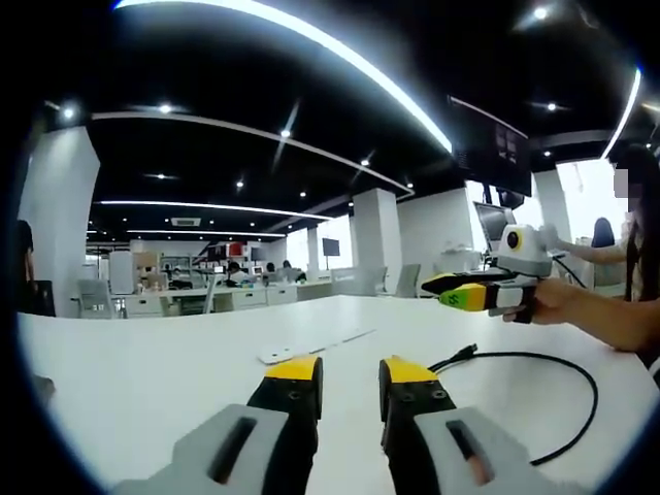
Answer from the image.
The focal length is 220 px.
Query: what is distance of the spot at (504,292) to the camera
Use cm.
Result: approximately 18.0 centimeters
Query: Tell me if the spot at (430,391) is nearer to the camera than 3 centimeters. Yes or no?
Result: no
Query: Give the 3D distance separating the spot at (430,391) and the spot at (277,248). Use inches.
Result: approximately 242.1 inches
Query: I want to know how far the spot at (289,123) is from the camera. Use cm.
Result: approximately 239.5 centimeters
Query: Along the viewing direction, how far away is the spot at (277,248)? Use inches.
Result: approximately 231.7 inches
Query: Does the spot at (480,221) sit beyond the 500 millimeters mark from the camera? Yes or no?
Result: yes
